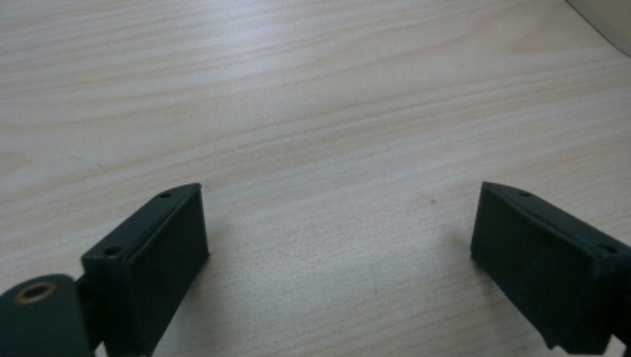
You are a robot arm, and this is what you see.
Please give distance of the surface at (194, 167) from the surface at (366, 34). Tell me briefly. Measured point to point, the surface at (194, 167) and the surface at (366, 34) are 9.9 centimeters apart.
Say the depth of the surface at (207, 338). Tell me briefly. The depth of the surface at (207, 338) is 9.1 centimeters.
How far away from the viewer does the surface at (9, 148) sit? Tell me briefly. In camera coordinates, the surface at (9, 148) has a depth of 12.0 centimeters.
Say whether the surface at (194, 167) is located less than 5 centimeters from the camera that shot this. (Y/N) N
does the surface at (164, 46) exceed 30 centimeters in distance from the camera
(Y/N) N
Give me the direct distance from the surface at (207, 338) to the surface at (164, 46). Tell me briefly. The distance separating the surface at (207, 338) and the surface at (164, 46) is roughly 12.5 centimeters.
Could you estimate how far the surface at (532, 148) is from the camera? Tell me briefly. The distance between the lens and the surface at (532, 148) is 12.1 centimeters.
